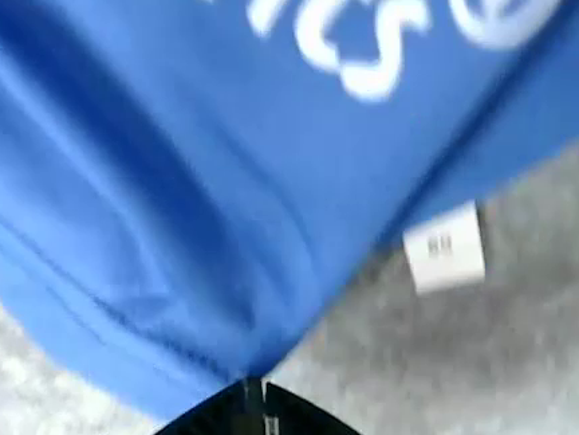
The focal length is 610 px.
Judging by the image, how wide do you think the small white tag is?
1.7 cm.

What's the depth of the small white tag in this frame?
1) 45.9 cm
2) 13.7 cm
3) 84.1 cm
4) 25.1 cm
2

